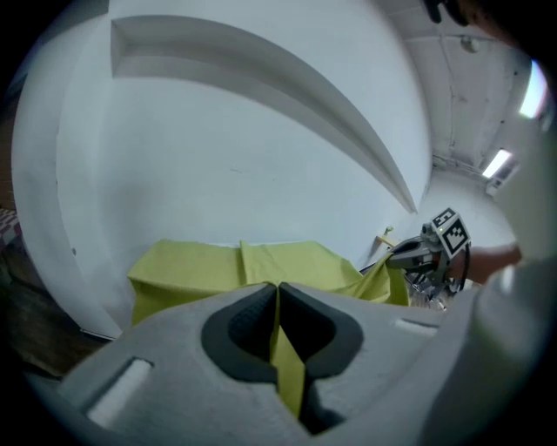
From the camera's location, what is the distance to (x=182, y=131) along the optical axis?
347mm

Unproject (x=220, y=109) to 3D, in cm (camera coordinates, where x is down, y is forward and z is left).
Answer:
(-40.6, 36.9, 20.6)

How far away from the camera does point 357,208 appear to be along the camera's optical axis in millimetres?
1020

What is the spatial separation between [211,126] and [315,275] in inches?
26.75

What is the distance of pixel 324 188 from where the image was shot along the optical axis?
0.749 meters

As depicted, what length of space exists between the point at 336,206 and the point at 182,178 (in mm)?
890

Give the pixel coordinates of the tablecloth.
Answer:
(283,348)

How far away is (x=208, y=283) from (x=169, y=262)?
15.0 cm

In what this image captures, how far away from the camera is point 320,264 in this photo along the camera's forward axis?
0.563 metres

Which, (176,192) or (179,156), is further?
(176,192)

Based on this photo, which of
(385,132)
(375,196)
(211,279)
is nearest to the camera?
(211,279)

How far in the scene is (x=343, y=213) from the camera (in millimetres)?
949

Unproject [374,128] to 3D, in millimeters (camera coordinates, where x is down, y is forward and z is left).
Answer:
(-504, 529, -523)

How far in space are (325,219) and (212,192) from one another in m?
0.707

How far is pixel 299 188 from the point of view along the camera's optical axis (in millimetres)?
671

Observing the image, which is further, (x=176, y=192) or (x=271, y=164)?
(x=271, y=164)

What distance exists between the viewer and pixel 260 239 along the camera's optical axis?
2.253 feet

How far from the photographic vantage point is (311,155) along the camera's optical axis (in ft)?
2.025
